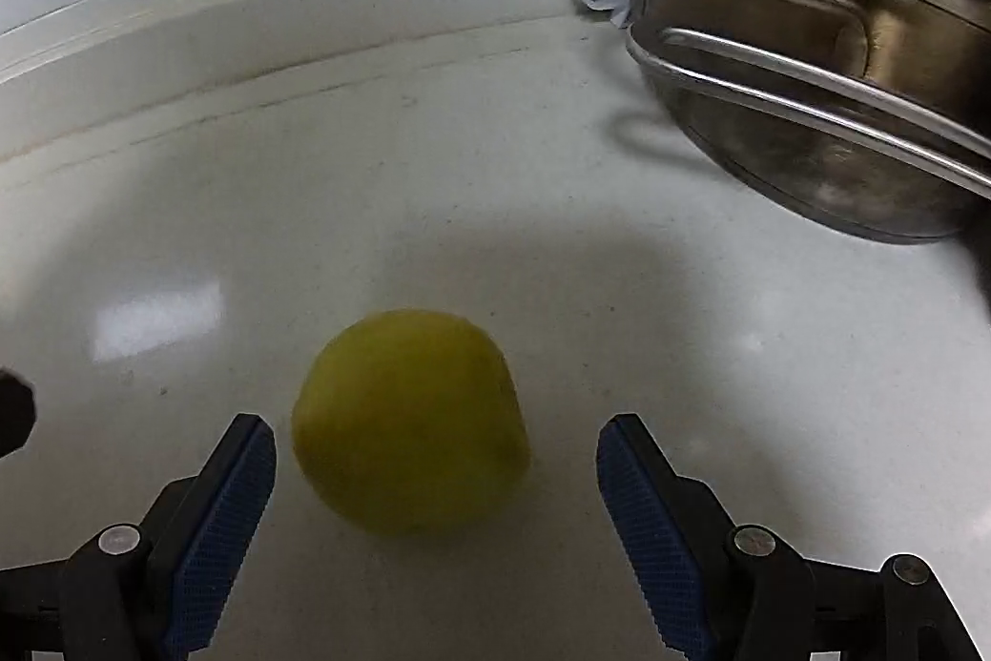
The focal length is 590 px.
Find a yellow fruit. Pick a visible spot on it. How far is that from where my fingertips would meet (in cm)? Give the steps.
Where the fingertips would meet: pixel (440, 425), depth ≈ 12.9 cm
Yellow fruit: pixel (408, 431), depth ≈ 10.5 cm
Forward = object depth − fingertip depth = 10.5 − 12.9 = -2.4 cm
Right of the fingertips ≈ -0.6 cm
Down from the fingertips ≈ -0.6 cm
Straight-line distance = √(forward² + right² + down²) = √((-2.4)² + (-0.6)² + (-0.6)²) = 2.5 cm
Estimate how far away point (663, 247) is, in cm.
18.9
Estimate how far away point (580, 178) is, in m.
0.213
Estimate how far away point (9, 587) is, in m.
0.061
